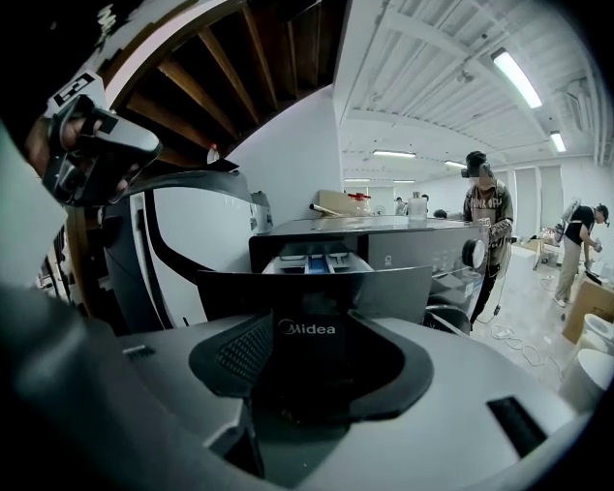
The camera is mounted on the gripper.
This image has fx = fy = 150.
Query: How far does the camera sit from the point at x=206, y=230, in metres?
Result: 0.384 metres
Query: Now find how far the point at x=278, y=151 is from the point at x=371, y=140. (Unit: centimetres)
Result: 264.1 centimetres
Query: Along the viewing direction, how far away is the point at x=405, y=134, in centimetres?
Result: 224.7 centimetres
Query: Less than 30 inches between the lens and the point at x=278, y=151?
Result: no
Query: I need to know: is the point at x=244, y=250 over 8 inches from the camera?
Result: yes
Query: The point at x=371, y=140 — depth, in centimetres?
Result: 277.5 centimetres
